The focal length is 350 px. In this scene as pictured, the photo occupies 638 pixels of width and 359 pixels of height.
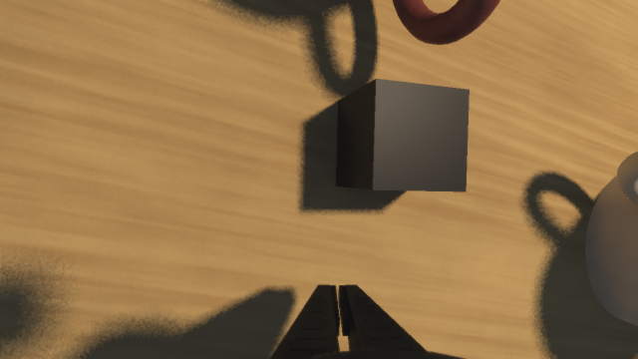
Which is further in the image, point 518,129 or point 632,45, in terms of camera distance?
point 632,45

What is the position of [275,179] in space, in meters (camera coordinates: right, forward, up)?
(-0.017, 0.139, 0.000)

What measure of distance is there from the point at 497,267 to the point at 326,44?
5.16 inches

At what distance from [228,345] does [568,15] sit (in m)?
0.224

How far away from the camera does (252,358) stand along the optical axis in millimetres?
138

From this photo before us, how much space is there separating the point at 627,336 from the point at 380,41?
0.695 feet

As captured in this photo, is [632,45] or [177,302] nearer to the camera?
[177,302]

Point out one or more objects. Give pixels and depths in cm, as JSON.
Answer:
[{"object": "block", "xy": [403, 138], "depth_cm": 11.5}]

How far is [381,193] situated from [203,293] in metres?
0.081

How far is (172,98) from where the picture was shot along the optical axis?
0.419 feet

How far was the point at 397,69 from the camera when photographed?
0.154m

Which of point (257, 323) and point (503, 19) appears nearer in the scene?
point (257, 323)

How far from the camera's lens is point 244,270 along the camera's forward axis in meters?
0.136

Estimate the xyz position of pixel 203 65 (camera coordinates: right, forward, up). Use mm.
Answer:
(-42, 131, 42)

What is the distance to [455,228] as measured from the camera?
0.163 m

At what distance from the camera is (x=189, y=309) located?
0.131m

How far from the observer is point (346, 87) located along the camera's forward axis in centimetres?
14.7

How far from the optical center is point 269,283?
13.9 cm
